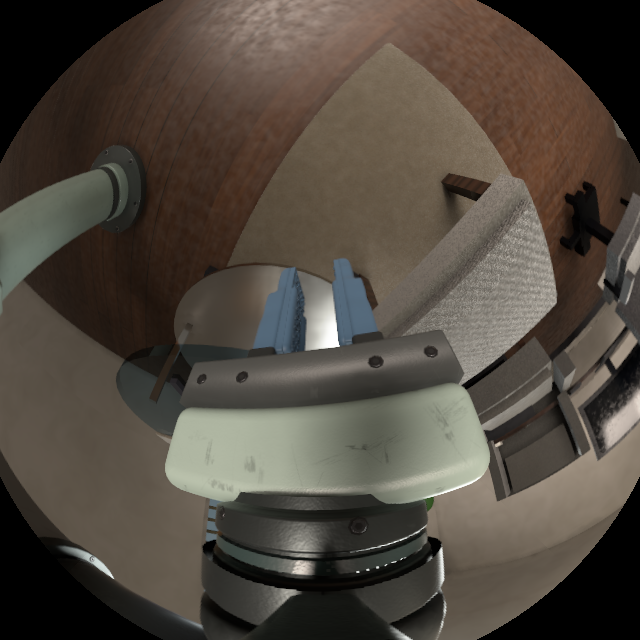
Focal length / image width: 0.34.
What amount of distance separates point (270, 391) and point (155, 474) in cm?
211.5

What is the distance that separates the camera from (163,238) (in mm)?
823

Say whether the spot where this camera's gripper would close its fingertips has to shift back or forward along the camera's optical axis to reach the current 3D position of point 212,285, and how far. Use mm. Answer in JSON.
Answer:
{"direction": "forward", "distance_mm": 457}

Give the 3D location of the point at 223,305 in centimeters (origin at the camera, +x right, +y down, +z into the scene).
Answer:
(-31.9, -4.8, 66.0)

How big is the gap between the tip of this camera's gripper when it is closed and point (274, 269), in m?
0.464

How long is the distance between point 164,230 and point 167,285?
0.338 metres

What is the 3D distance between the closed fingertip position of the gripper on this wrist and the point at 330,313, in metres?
0.541

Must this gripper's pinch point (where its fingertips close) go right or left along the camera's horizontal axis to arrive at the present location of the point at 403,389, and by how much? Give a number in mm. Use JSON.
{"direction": "right", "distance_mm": 24}

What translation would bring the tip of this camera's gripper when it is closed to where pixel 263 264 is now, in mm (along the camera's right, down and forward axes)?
(-158, -128, 427)

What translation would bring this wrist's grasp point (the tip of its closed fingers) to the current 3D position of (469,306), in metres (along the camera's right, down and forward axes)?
(0.447, -0.012, 0.381)

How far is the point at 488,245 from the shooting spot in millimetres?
422

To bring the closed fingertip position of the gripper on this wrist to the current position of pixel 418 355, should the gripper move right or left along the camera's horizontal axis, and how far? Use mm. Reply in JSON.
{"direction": "right", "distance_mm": 31}

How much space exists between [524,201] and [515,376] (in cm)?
114.1

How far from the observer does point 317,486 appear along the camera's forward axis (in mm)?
37

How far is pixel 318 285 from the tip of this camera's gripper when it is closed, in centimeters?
47.5

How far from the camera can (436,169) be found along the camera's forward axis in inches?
25.38

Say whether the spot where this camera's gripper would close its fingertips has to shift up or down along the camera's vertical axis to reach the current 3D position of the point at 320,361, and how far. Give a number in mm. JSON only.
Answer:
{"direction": "down", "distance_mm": 41}

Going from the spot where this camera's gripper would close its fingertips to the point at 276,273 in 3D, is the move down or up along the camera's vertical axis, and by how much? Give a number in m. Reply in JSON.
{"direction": "up", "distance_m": 0.103}

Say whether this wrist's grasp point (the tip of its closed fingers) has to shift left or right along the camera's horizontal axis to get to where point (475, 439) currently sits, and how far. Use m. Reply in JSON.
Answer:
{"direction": "right", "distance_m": 0.038}

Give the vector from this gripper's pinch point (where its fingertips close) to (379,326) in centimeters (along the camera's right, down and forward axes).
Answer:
(18.6, 4.9, 50.0)
